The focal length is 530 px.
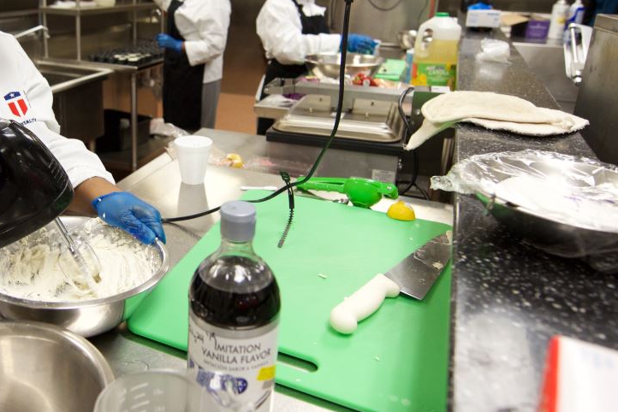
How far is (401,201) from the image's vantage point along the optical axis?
51.0 inches

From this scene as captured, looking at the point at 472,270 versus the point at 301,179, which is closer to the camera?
the point at 472,270

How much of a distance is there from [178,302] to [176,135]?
1.29m

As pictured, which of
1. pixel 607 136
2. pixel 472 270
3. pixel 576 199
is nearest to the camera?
pixel 472 270

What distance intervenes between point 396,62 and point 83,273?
2.68 m

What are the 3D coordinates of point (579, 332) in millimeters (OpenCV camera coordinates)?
(238, 112, 609)

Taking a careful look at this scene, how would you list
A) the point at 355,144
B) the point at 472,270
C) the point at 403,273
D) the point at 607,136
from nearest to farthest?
the point at 472,270 < the point at 403,273 < the point at 607,136 < the point at 355,144

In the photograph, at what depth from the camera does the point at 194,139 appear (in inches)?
54.0

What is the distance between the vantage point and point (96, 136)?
3349mm

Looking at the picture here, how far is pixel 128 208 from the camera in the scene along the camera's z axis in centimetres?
97

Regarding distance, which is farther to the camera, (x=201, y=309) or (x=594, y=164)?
(x=594, y=164)

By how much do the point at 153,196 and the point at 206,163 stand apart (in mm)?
180

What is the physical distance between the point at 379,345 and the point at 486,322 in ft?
0.86

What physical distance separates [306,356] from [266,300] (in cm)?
26

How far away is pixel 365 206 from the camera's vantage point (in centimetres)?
128

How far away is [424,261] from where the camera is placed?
102 centimetres

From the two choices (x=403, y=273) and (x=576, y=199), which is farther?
(x=403, y=273)

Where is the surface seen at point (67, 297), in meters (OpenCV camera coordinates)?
(-0.38, 0.15, 0.79)

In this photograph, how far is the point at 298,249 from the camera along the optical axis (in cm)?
107

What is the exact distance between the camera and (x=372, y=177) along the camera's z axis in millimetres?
1675

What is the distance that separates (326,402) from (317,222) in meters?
0.48

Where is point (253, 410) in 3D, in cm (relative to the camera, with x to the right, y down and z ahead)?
(-7, 22, 61)

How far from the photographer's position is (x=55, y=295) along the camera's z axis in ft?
2.64
